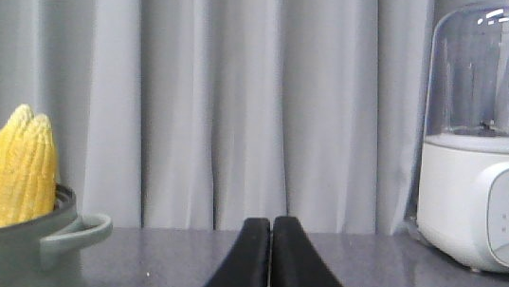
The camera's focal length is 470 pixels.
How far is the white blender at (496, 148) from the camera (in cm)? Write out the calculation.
Real size ≈ 36.1 cm
Opposite edges: (496, 1), (496, 271)
Apparent size = 271 − 1 = 270 px
Distance from the camera = focal length × real size ÷ apparent size = 470 × 36.1 ÷ 270 = 62.8 cm
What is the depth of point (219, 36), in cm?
79.1
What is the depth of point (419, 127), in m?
0.796
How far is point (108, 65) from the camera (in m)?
0.781
